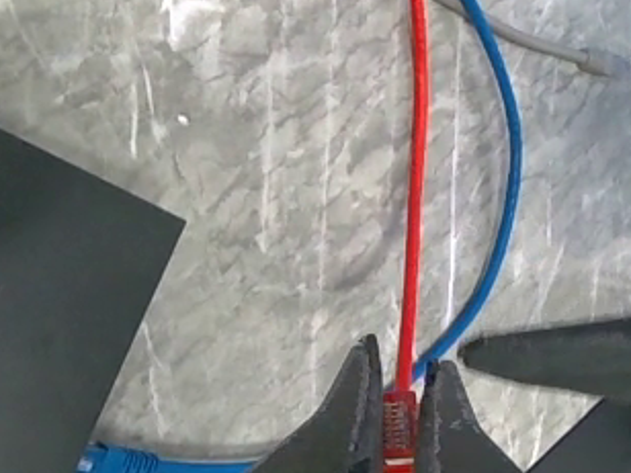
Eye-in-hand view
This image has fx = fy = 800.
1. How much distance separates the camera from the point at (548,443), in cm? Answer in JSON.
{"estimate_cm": 45.4}
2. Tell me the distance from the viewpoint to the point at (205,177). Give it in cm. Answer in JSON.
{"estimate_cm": 30.6}
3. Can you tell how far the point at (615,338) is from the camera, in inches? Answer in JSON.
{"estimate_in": 6.1}
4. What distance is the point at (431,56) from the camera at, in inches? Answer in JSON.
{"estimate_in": 14.4}
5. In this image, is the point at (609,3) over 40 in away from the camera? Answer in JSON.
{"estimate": false}
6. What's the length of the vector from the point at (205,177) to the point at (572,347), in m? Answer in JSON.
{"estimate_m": 0.179}
